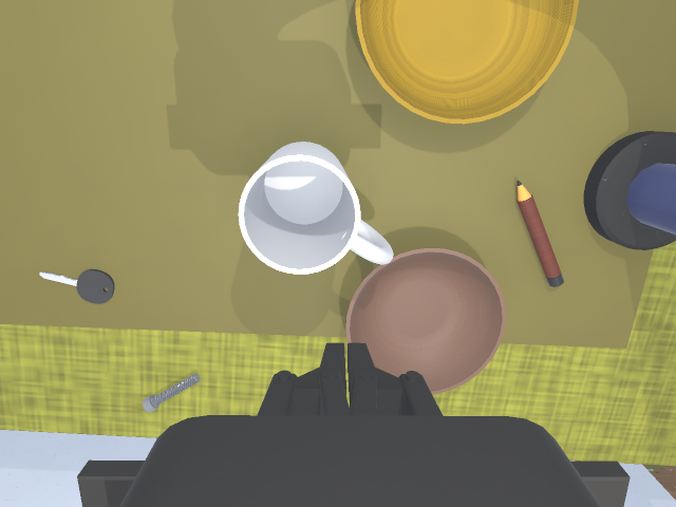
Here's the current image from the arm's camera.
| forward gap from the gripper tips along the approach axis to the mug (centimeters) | 19.1 |
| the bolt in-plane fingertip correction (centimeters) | 14.3 left, 13.5 down |
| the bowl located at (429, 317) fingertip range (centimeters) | 22.2 |
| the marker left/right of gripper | right |
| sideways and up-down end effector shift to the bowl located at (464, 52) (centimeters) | 8.8 right, 13.2 up |
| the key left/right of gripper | left |
